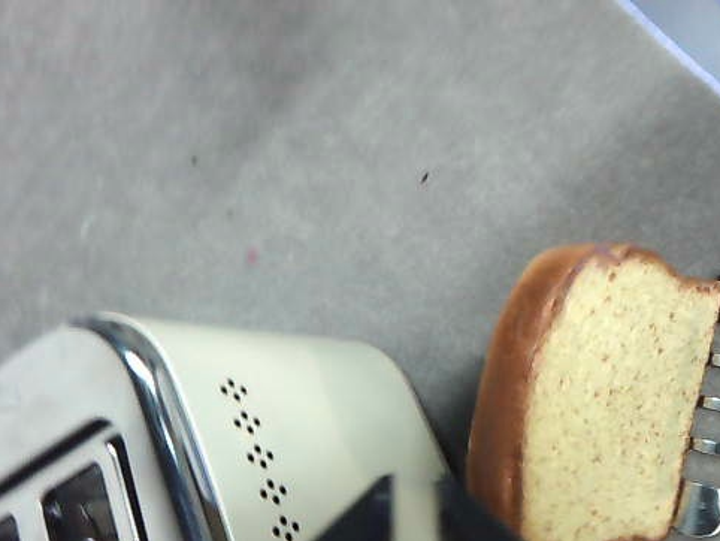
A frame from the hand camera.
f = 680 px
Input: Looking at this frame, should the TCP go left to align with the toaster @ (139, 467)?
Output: yes
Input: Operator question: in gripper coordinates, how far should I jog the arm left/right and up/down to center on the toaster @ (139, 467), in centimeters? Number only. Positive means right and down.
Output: (-9, 4)
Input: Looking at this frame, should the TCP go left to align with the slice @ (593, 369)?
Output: no
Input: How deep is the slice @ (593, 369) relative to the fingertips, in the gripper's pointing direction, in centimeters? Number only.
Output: 9
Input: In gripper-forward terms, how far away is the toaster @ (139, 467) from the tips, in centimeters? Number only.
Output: 8
